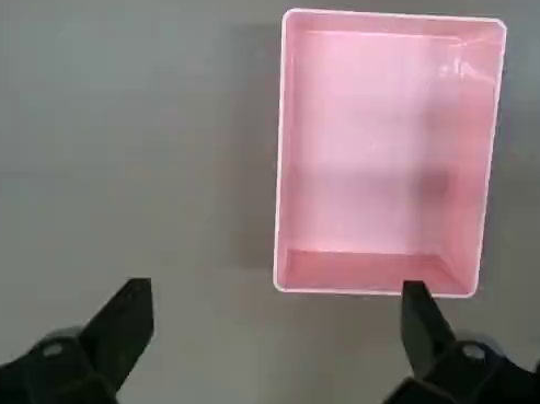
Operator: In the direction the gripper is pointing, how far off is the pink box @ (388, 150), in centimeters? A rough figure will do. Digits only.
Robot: 42
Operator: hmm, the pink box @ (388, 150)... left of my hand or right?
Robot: right
